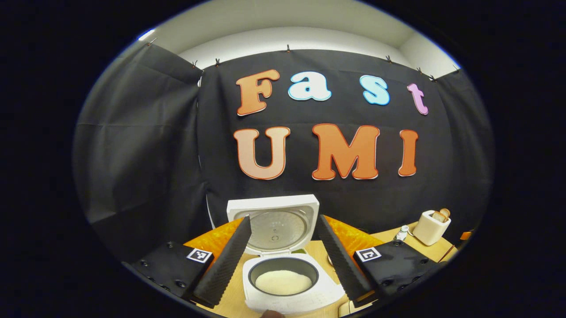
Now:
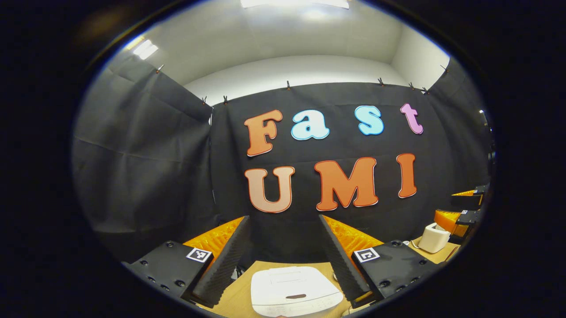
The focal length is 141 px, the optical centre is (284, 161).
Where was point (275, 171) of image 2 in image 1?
[268, 132]
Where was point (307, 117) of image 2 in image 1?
[307, 78]
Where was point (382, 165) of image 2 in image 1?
[385, 138]
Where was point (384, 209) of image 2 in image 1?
[383, 185]
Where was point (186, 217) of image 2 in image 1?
[170, 187]
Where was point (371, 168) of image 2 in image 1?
[373, 138]
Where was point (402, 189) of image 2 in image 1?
[402, 167]
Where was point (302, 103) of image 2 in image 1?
[302, 64]
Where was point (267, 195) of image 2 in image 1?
[258, 159]
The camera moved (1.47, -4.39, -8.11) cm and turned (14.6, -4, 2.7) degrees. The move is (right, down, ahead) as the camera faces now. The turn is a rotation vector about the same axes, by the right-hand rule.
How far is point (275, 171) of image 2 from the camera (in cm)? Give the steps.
Same point in image 1: (268, 132)
Lens distortion: small
With the camera's turn undone = (268, 132) rotated by (-14.6, 4, -2.7) degrees = (278, 169)
Parallax in x = 278 - 275 = 3 px, too small to triangulate
Estimated depth: about 85.6 cm
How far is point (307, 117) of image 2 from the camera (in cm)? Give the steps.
Same point in image 1: (307, 78)
Lens distortion: too large to triangulate
Estimated depth: about 87.7 cm
